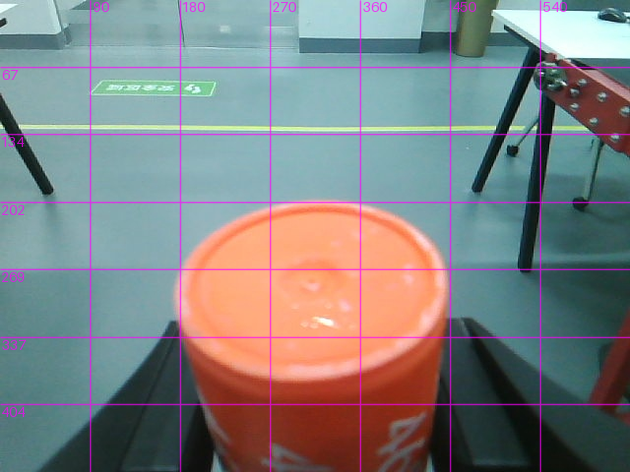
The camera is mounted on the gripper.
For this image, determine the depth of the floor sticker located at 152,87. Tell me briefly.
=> About 315.4 cm from the camera.
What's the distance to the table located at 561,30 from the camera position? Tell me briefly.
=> Somewhere near 145.3 cm.
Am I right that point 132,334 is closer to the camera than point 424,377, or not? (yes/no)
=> no
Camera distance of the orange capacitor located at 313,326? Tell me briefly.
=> 8.4 cm or so.
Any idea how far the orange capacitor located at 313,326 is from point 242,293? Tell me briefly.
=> Just about 1.3 cm.
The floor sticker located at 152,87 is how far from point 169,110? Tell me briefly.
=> Estimated: 43.3 cm.
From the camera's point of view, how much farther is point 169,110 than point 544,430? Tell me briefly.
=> My estimate is 276.6 cm.
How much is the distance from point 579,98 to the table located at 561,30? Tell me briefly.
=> It's about 55.8 cm.
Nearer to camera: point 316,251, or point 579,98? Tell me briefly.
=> The closer one is point 316,251.
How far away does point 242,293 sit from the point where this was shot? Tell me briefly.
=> About 8.4 cm from the camera.
